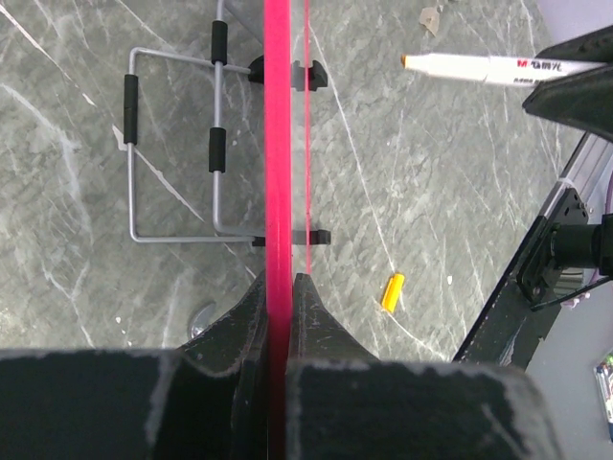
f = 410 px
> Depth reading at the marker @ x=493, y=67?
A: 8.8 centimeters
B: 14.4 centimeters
B
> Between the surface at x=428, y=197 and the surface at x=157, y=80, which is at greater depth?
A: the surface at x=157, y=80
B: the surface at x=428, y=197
B
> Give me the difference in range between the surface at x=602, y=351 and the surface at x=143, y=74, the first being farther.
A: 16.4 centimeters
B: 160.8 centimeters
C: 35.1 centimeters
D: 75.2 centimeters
C
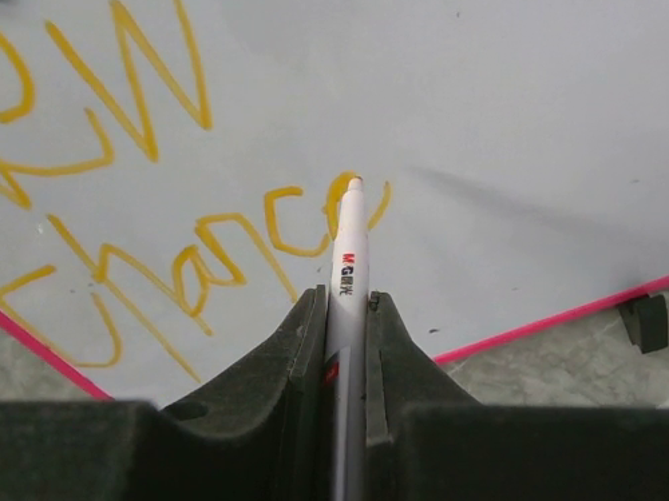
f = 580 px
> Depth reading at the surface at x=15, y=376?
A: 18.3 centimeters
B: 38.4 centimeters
B
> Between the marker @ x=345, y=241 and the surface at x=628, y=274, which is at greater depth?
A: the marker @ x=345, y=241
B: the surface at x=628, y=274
B
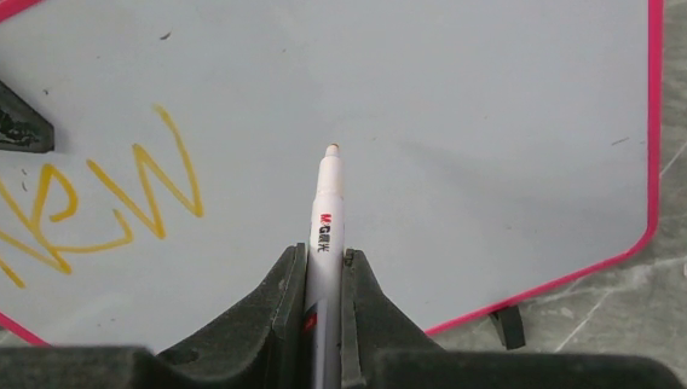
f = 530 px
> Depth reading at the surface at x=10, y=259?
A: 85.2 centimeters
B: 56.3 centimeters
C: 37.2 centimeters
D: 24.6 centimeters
D
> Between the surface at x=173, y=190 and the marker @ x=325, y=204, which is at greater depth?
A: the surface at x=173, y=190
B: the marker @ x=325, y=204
A
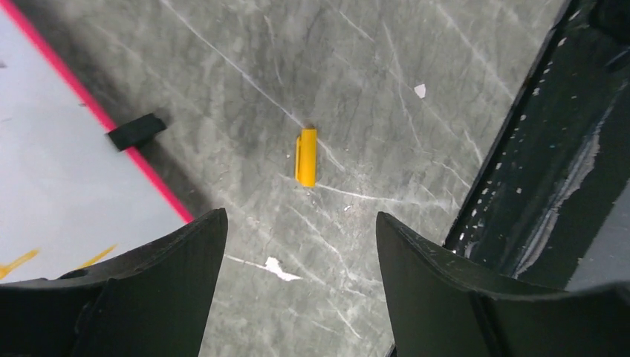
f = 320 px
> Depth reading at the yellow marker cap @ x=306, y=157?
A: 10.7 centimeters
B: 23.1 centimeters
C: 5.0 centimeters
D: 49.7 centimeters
B
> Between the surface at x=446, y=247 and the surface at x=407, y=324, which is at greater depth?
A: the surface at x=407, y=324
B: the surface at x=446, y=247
B
